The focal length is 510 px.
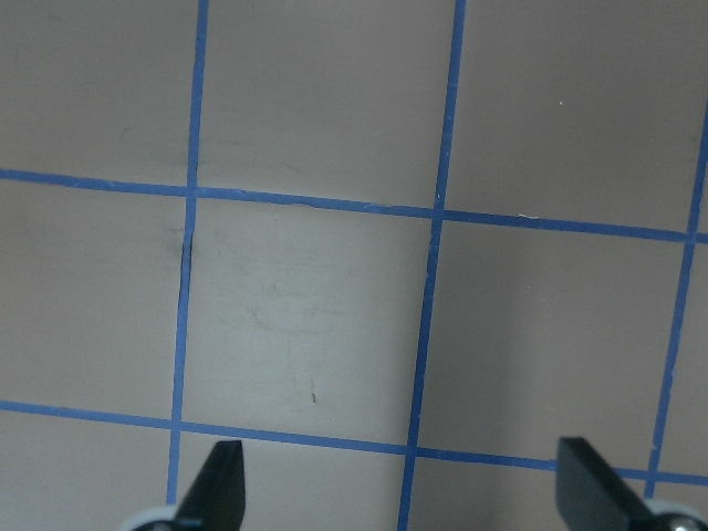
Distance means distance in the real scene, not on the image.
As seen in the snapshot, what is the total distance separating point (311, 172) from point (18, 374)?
0.37 meters

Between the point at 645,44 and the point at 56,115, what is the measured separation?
56.4 cm

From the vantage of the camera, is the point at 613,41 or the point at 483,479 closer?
the point at 613,41

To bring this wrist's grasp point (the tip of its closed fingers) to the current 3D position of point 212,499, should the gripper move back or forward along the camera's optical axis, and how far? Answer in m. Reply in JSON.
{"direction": "back", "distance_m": 0.045}

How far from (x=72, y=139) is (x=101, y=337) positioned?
19.8 cm

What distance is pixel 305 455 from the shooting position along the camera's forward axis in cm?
52.1

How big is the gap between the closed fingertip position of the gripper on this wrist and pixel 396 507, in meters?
0.41

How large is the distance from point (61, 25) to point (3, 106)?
98 mm

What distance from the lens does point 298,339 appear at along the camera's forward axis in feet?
1.67

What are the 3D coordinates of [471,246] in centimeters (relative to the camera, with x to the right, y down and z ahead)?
(10.9, -1.8, 49.5)

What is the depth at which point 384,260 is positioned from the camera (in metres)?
0.50

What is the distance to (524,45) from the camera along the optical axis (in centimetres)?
47.6

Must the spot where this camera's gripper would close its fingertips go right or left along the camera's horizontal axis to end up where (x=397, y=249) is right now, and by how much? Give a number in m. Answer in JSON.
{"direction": "right", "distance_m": 0.026}

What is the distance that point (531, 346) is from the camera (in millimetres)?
502

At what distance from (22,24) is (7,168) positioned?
140 millimetres

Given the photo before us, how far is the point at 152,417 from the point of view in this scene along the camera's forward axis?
523 mm

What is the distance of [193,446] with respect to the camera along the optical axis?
0.53 meters

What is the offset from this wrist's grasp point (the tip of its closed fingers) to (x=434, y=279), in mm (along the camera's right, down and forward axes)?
(62, -44, 339)

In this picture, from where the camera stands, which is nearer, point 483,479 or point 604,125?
point 604,125

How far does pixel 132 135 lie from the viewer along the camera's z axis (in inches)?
19.60

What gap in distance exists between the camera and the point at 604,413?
0.51 meters

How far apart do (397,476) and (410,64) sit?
405 mm

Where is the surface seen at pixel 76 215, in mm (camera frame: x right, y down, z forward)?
(-280, -49, 507)

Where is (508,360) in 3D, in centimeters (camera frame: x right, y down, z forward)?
(14.7, 9.4, 50.4)

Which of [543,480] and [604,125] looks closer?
[604,125]
